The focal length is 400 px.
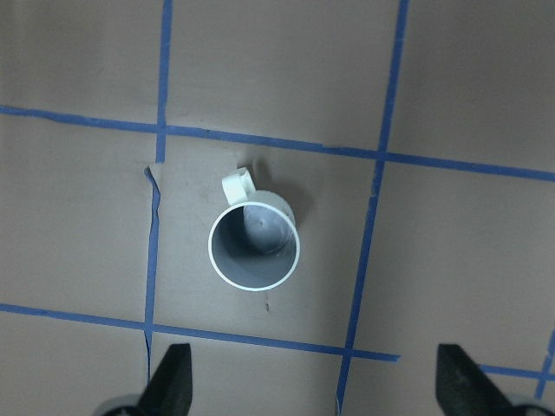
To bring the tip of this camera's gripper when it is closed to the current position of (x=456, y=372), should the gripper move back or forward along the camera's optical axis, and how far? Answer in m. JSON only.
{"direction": "back", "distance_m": 0.032}

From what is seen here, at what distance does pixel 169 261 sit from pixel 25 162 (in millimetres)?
192

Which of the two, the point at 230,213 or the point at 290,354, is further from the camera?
the point at 290,354

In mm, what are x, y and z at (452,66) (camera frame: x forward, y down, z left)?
(418, -149, -179)

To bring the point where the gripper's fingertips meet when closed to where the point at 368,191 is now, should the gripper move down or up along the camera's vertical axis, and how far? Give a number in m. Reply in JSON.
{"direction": "up", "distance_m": 0.078}

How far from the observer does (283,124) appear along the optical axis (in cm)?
43.2

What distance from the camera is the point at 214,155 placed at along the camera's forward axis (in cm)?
44.0

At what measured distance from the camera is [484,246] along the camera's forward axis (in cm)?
45.5

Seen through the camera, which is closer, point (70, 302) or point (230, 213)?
point (230, 213)

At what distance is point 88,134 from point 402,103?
1.118 feet

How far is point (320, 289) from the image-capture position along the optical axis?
46.9 centimetres

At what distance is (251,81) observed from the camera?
1.393 ft

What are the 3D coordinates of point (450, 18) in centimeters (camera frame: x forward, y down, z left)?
(41.0, -19.5, -17.4)

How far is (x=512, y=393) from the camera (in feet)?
1.614

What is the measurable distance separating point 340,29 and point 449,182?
20.1 cm

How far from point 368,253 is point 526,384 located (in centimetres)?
26.0

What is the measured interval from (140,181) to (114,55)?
13.5 centimetres

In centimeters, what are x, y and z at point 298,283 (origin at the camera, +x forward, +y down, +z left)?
(46.9, 8.7, -2.2)

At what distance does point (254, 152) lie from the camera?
0.439 metres

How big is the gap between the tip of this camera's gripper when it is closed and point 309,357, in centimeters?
34.9

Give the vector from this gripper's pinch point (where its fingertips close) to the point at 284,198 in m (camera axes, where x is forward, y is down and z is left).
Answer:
(0.289, -0.070, 0.007)

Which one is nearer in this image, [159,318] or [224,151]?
[224,151]

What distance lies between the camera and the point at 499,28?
0.410 metres

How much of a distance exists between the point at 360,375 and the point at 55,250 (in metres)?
0.390

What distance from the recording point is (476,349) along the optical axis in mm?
481
